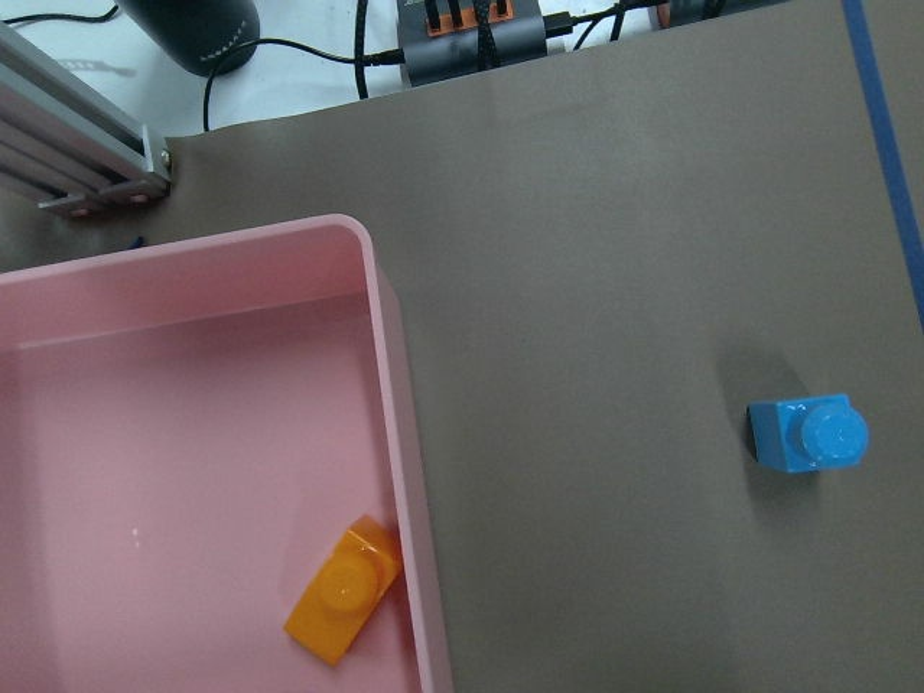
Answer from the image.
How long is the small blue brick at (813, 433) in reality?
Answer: about 53 millimetres
